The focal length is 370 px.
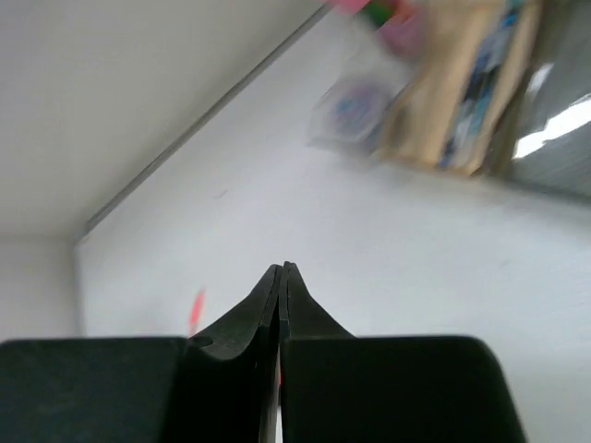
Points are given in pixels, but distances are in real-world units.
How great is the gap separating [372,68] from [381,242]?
0.575ft

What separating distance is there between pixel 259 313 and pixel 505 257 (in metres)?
0.257

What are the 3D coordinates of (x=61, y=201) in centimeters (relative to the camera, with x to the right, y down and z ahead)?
(-45.1, -4.3, 69.0)

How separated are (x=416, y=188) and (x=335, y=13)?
0.224 m

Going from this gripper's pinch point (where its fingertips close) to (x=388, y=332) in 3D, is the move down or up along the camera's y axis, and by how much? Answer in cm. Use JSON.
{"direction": "down", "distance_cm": 8.2}

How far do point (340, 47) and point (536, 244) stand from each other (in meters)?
0.275

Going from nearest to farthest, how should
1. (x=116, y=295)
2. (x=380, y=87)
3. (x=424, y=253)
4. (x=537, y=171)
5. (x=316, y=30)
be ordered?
(x=537, y=171)
(x=380, y=87)
(x=424, y=253)
(x=316, y=30)
(x=116, y=295)

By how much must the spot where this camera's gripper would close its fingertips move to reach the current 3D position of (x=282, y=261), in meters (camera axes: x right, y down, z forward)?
(-0.012, 0.025, 0.278)

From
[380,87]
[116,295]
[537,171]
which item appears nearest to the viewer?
[537,171]

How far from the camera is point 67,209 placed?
0.726 metres

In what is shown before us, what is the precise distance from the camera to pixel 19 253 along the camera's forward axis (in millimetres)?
800

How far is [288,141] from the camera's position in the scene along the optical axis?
0.433 meters

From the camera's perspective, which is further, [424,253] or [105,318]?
[105,318]

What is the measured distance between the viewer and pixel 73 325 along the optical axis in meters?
0.816

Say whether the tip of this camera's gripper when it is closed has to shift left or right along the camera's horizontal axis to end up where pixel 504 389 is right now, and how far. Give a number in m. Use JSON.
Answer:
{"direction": "right", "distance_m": 0.023}

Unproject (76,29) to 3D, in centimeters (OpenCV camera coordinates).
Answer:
(-22.8, -20.1, 37.2)

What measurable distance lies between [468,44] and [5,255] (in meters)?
0.934

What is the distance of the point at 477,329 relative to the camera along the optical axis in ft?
0.957

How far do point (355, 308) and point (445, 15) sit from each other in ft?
0.897

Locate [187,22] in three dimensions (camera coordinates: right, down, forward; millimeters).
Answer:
(-122, -226, 404)

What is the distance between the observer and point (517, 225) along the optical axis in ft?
0.913

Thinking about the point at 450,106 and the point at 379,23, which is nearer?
the point at 379,23

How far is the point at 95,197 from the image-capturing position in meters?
0.716

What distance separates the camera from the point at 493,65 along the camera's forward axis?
295 mm

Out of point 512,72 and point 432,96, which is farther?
point 432,96

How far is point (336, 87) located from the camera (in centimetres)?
32.5

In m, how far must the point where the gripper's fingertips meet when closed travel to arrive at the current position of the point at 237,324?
0.065
